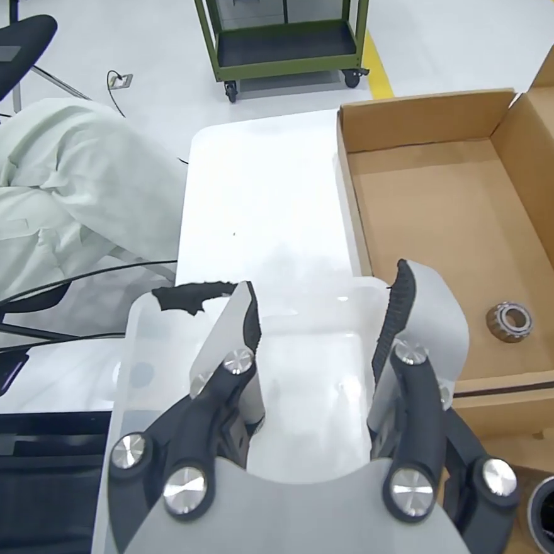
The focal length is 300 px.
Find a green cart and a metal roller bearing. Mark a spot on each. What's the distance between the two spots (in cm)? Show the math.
Green cart: at (287, 48), depth ~ 129.7 cm
Metal roller bearing: at (508, 320), depth ~ 28.3 cm
Offset across the image ~ 112.9 cm
Depth offset = 129.7 - 28.3 = 101.4 cm
Total distance = sqrt(offset across the image**2 + depth offset**2) = sqrt(112.9**2 + 101.4**2) = 151.8 cm
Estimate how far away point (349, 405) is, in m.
0.273
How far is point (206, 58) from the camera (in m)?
1.538
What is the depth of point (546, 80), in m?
0.311
